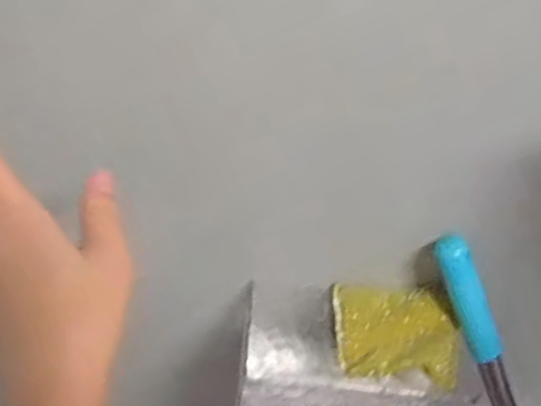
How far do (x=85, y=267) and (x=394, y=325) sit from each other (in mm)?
272

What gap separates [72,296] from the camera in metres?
0.346

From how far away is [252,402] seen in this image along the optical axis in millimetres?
545

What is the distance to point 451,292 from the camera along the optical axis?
0.538m

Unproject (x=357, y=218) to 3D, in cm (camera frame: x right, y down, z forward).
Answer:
(9.2, 1.7, 76.0)

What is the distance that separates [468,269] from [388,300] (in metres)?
0.071

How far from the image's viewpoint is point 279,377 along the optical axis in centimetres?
52.6

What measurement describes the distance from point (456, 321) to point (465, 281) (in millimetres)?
49

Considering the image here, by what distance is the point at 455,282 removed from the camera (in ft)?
1.730

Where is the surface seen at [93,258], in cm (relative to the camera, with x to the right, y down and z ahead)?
(-8.5, 2.7, 35.9)

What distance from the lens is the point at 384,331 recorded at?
0.544 meters

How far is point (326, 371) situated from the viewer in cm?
53.0

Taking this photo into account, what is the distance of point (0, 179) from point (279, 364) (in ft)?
0.843

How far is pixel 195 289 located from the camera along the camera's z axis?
1.042 meters

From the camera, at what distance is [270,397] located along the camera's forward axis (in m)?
0.548

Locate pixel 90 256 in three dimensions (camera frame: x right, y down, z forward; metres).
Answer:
(-0.086, 0.026, 0.359)

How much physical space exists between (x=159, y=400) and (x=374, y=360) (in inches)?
20.34
